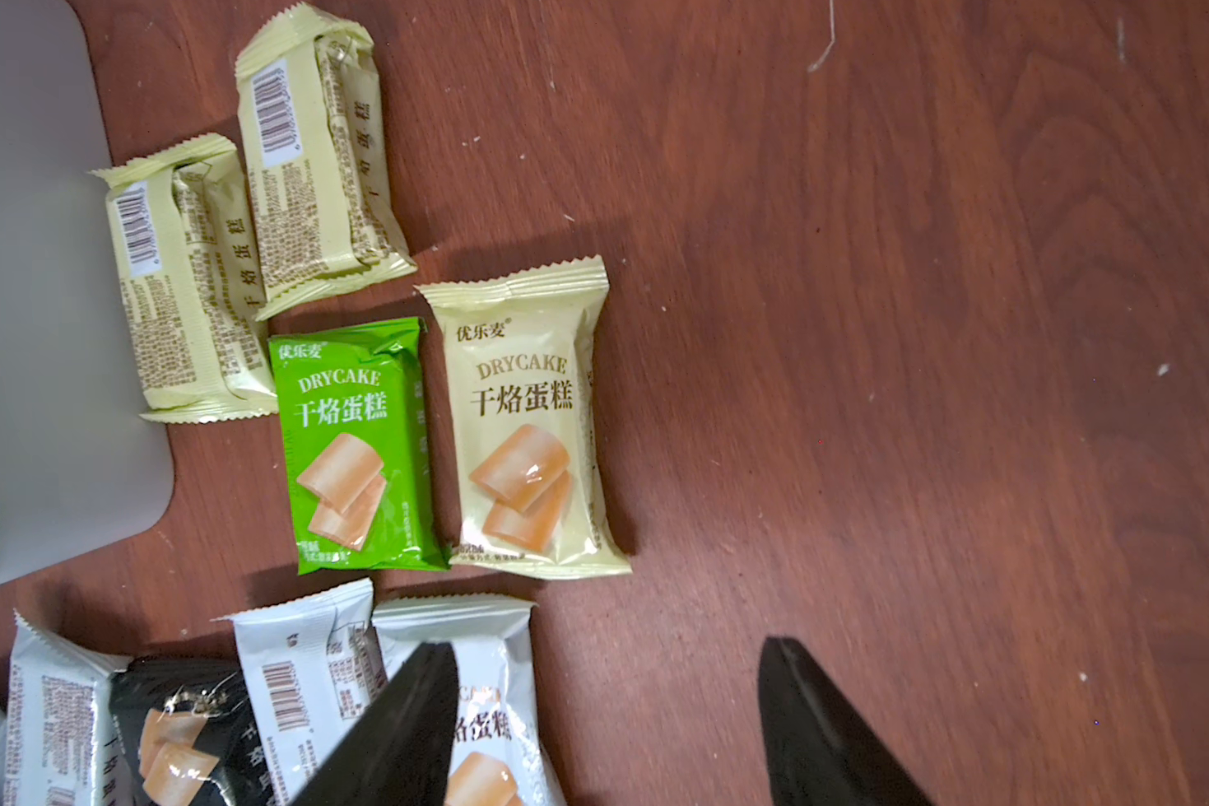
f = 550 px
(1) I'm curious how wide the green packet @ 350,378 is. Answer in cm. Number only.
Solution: 4.4
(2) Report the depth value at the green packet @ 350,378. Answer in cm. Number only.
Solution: 16.4
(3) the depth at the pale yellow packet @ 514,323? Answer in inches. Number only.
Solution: 6.0
